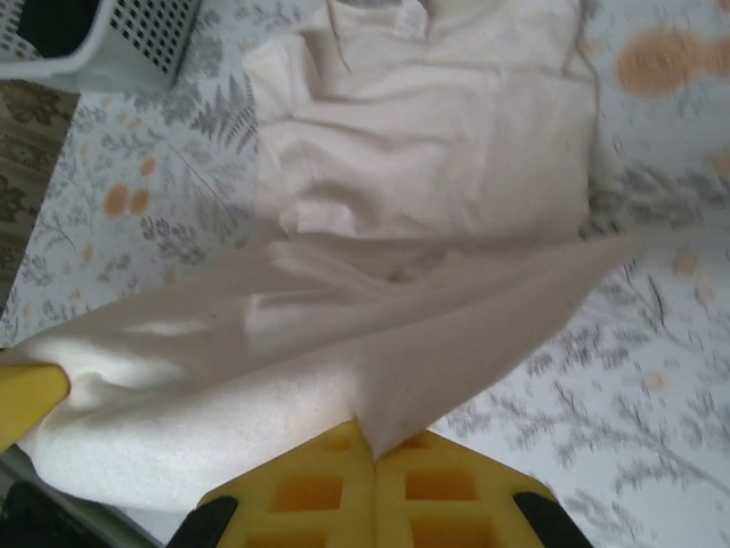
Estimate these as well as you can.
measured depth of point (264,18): 44.0 cm
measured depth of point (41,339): 21.2 cm
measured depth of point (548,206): 27.8 cm
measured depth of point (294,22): 42.0 cm
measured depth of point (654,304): 25.0 cm
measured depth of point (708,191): 24.9 cm
